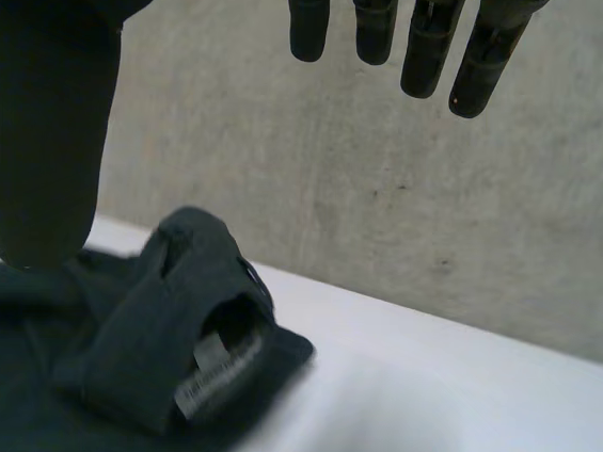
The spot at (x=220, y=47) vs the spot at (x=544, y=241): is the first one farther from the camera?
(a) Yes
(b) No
(a) Yes

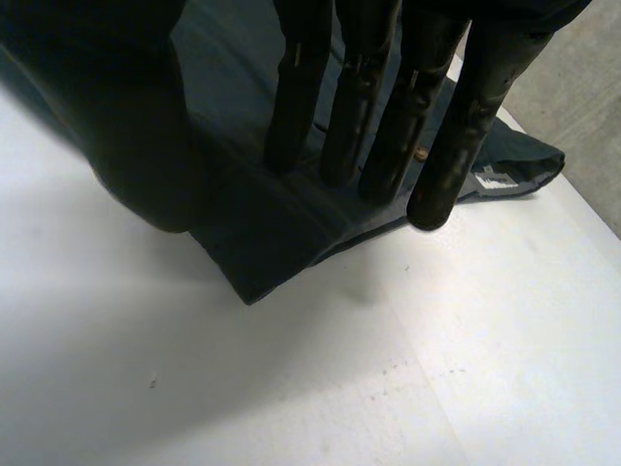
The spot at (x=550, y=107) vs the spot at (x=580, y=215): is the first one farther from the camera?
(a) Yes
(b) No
(a) Yes

